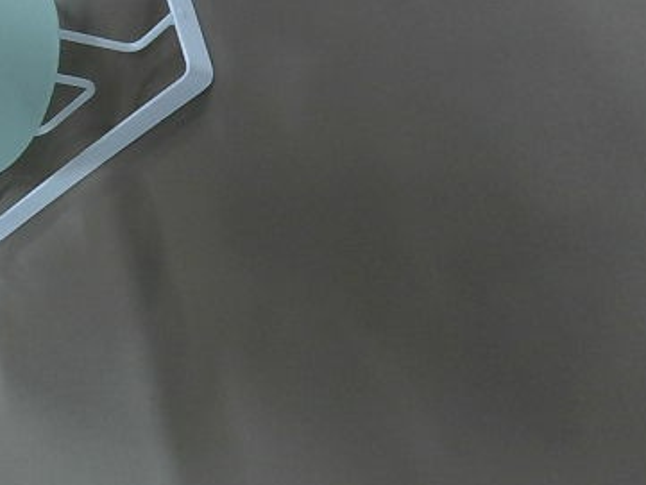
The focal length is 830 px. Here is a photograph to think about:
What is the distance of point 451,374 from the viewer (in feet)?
0.86

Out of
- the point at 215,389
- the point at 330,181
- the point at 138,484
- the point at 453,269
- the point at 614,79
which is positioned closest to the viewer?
the point at 614,79

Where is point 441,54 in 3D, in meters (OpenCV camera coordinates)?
(0.038, -0.060, 0.269)

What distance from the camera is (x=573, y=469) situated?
242 mm

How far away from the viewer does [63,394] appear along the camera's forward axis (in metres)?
0.36

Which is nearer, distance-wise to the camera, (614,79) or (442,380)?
(614,79)

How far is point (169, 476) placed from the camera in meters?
0.33

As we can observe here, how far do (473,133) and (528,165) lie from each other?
0.068 ft

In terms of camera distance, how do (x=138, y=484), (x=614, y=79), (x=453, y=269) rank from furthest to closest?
(x=138, y=484) > (x=453, y=269) > (x=614, y=79)

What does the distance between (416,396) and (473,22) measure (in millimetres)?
120

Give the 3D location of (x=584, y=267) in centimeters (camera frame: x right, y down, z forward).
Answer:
(7.4, 0.7, 24.2)

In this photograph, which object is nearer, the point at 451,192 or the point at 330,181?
the point at 451,192

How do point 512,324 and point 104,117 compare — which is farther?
point 104,117

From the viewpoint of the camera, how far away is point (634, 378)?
9.22 inches

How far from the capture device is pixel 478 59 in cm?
26.2

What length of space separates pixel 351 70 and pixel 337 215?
0.05 meters

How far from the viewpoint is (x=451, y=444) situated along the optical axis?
10.33 inches

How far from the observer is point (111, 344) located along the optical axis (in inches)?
13.64

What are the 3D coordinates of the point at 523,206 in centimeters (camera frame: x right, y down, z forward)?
(6.0, -1.1, 25.3)

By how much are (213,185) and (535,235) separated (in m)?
0.13

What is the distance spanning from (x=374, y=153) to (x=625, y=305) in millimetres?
93

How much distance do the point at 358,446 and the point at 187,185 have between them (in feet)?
0.40

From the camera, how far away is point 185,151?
327mm
